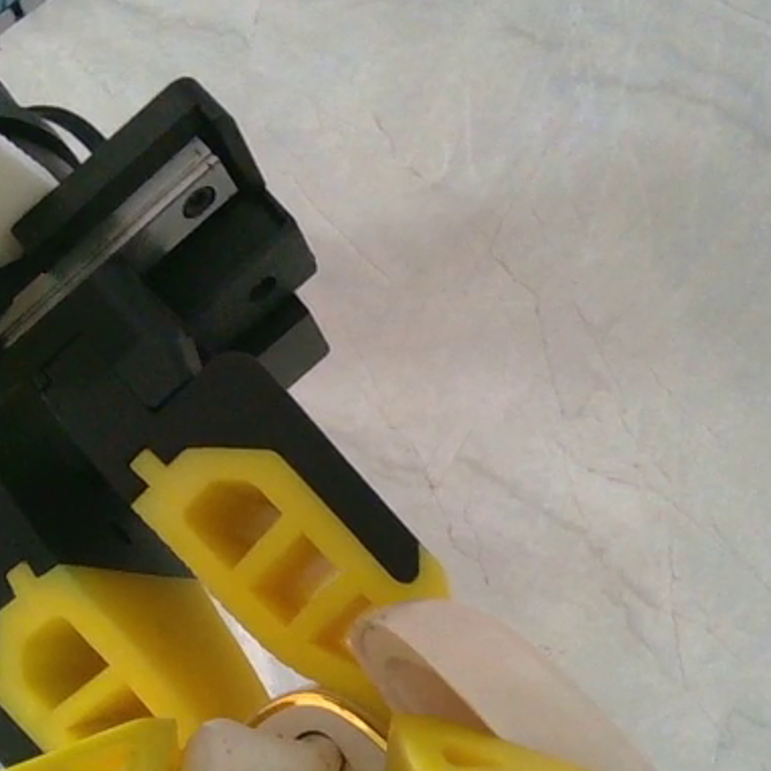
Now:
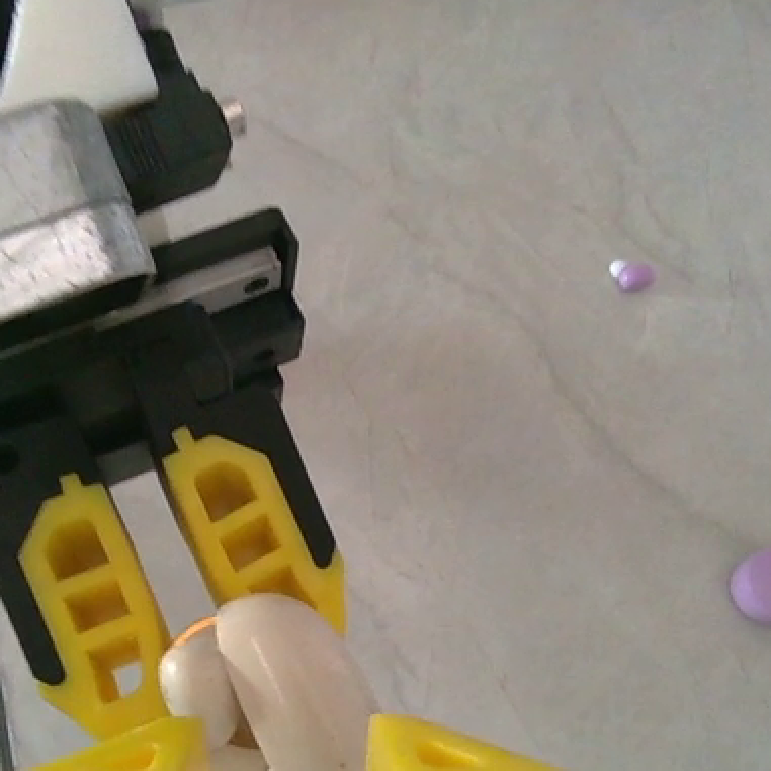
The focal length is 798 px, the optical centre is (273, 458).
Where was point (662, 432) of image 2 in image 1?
out of view
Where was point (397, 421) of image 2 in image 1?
[571, 289]
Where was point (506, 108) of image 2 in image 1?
out of view
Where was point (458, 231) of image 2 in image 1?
[605, 16]
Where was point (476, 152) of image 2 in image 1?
out of view
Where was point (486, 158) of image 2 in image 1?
out of view
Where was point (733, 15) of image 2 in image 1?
out of view
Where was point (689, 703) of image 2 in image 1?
out of view
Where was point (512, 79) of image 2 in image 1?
out of view
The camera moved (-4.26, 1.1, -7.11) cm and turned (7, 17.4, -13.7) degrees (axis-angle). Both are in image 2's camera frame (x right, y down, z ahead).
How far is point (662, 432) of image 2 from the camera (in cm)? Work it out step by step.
Match in image 1: out of view, so can't triangulate
Depth ≈ 47.2 cm
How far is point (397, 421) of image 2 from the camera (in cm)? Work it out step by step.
Match in image 1: (571, 289)
Lens distortion: small
Without the rotation = (571, 289) rotated by (-7, -17.4, 13.7) degrees = (333, 438)
Disparity in x = 333 - 397 = -64 px
Pixels from centre = 333 - 273 = 60 px
Depth = (focal length × move right - pixels from centre × move ahead) / disparity = (798 × (-4.26) - 60 × (-7.11)) / (-64) = (-3399.48 - (-426.6)) / (-64) = -2972.88 / (-64) = 46.5 cm
